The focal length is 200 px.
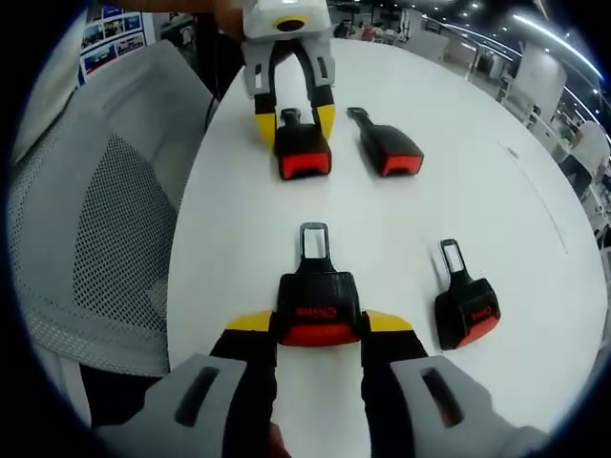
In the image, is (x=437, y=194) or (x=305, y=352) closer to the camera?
(x=305, y=352)

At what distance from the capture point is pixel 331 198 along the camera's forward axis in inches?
7.47

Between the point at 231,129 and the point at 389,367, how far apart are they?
0.32 metres

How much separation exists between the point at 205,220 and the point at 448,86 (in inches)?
30.37

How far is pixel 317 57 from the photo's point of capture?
0.15m

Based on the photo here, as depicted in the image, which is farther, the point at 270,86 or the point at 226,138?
the point at 226,138

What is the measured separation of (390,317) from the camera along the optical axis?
0.09 metres

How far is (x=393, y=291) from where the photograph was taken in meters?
0.14

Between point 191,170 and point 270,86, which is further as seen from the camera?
point 191,170

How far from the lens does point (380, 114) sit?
28.0 cm

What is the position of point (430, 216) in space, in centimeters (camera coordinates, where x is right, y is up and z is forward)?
(12.2, 1.2, 18.2)

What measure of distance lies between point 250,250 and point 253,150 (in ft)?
0.45

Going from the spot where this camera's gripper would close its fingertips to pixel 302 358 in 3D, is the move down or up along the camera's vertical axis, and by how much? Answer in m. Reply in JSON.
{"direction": "down", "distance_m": 0.026}

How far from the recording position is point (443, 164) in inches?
9.12

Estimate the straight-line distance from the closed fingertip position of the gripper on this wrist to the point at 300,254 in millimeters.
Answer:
54

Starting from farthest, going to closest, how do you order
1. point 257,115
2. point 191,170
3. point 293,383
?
point 191,170 → point 257,115 → point 293,383

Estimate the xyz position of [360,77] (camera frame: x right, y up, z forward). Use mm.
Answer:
(121, 366, 384)

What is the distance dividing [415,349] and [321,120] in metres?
0.22

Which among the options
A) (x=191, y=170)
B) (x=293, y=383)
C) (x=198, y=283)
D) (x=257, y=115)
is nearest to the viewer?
(x=293, y=383)

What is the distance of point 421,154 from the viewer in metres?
0.18

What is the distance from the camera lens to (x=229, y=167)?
0.21 meters

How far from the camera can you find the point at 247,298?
0.452ft

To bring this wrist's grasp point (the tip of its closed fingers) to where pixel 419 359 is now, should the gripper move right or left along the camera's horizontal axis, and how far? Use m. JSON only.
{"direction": "right", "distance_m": 0.037}

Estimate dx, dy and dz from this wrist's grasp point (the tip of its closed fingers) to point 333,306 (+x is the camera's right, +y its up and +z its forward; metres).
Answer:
(0.009, 0.015, -0.012)

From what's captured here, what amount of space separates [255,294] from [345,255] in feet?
0.25

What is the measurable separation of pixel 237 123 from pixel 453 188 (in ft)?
1.06

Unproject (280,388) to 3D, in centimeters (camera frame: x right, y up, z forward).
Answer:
(-2.1, -10.8, 10.2)
